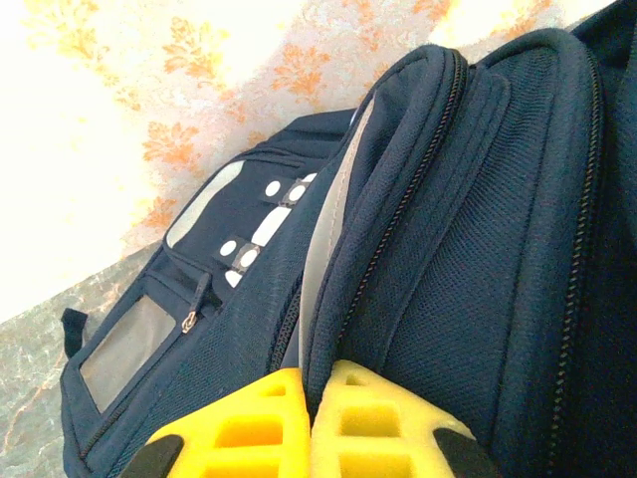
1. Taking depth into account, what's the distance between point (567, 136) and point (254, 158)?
11.8 in
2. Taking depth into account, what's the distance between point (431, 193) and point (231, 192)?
10.7 in
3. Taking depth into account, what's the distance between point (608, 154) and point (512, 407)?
2.7 in
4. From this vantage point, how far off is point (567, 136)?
3.9 in
